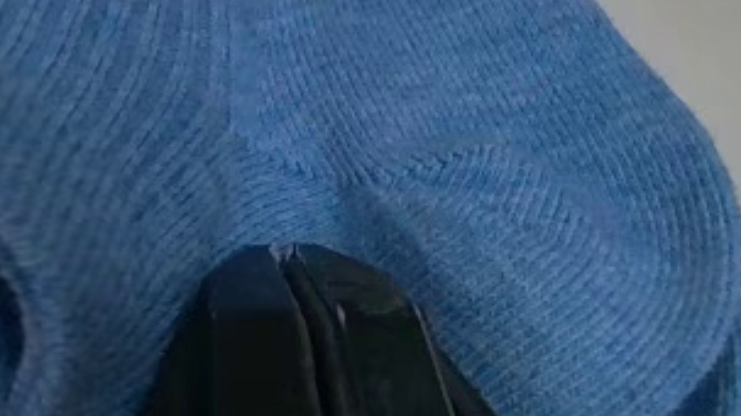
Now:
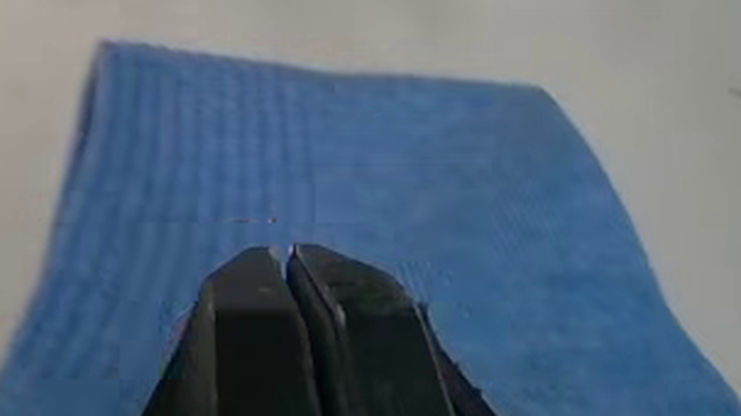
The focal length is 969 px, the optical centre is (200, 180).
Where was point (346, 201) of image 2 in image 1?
out of view
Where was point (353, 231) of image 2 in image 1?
out of view
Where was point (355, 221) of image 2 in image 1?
out of view
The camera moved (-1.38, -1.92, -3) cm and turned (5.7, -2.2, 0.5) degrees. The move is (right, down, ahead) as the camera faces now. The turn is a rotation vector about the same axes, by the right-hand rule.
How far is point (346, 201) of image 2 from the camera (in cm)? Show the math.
In image 1: out of view, so can't triangulate
Estimated depth ~ 15.1 cm
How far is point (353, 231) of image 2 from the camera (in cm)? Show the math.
In image 1: out of view, so can't triangulate
Estimated depth ~ 14.8 cm
